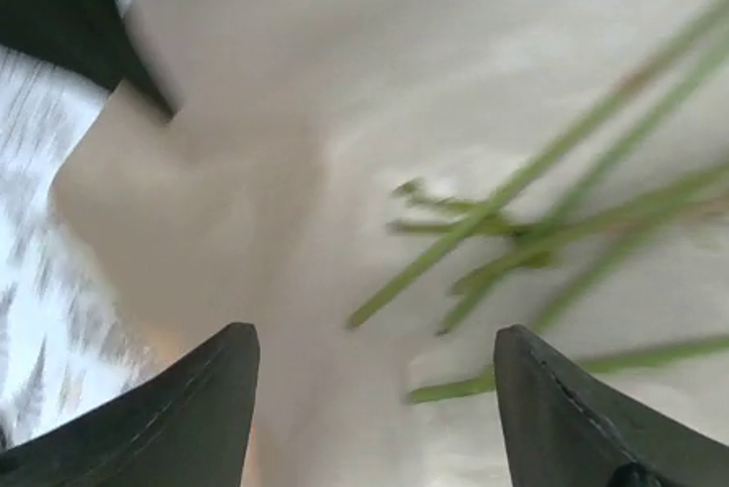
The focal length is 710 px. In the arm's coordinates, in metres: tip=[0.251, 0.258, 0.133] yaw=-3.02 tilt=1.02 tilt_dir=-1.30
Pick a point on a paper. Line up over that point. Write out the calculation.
Paper: at (404, 2)
Where the gripper would land: (457, 339)
Error right in the picture ≈ -0.018 m
Error up in the picture ≈ 0.137 m
Picture right, in the arm's axes = (cos(yaw), sin(yaw)) = (cos(-3.02), sin(-3.02)) = (-0.993, -0.121)
Picture up, in the arm's axes = (-sin(yaw), cos(yaw)) = (0.121, -0.993)
Move = error right · picture right + error up · picture up = -0.018 · (-0.993, -0.121) + 0.137 · (0.121, -0.993) = (0.034, -0.134) m
Target = tip + move = (0.251, 0.258) + (0.034, -0.134) = (0.285, 0.124) m
Distance to move = √(0.034² + (-0.134)²) = 0.138 m
Lined up already (within 0.02 m)? 0.138 ≥ 0.02, so no
